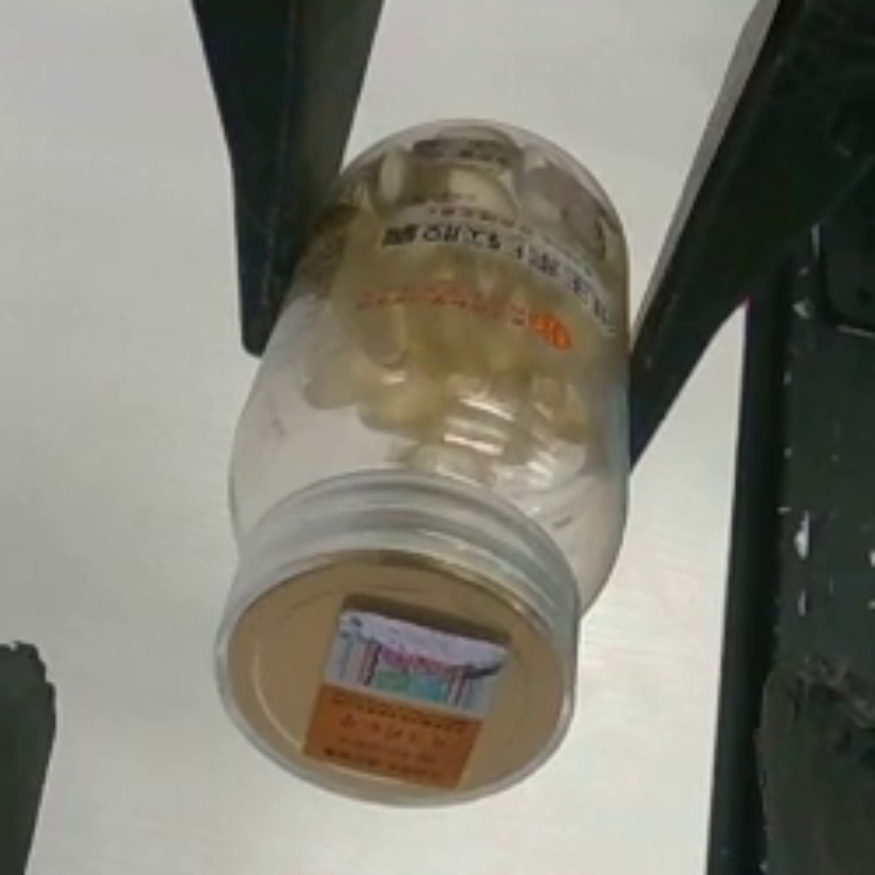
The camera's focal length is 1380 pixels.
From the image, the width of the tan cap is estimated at 4 cm.
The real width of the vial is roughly 5 cm.
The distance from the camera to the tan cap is 15 cm.
